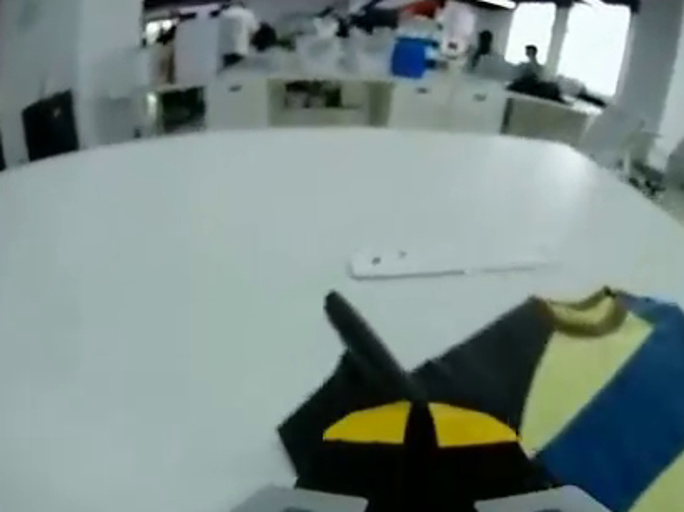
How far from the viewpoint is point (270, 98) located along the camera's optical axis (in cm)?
201.4

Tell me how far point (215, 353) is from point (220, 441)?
84mm

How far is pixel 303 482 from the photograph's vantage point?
0.07m

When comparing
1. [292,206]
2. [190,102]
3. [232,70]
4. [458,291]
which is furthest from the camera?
[190,102]

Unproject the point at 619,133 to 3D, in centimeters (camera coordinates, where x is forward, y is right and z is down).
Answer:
(180.5, 189.6, -89.1)

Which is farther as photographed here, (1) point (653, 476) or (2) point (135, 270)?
(2) point (135, 270)

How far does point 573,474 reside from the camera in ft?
0.55

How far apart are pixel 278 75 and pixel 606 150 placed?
226.0 centimetres

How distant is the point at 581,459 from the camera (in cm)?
17.6

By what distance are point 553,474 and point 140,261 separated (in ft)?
1.51

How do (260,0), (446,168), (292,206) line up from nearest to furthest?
(292,206), (446,168), (260,0)

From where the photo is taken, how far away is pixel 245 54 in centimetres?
350.3

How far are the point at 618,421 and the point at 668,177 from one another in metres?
3.43

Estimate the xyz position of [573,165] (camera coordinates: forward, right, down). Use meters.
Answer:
(0.753, 0.588, -0.242)

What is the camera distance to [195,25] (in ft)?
5.45

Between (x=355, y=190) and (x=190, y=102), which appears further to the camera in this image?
(x=190, y=102)

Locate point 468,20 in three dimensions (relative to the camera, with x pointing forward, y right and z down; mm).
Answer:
(4817, 1944, -4081)

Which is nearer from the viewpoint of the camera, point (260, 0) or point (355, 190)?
point (355, 190)

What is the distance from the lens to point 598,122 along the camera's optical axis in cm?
185.0

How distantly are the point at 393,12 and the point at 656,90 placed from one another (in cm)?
407.4

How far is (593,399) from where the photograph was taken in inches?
8.58

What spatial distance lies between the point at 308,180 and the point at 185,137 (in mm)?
471

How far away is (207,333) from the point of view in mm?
301
